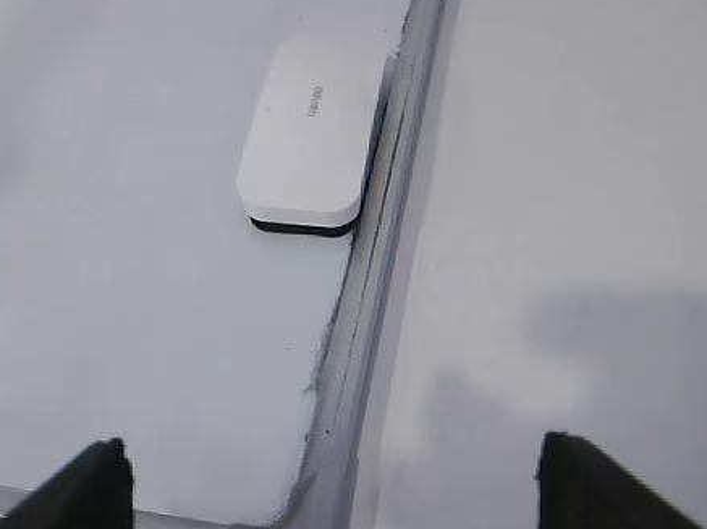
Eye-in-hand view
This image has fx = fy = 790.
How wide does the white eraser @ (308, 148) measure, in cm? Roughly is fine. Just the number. 6
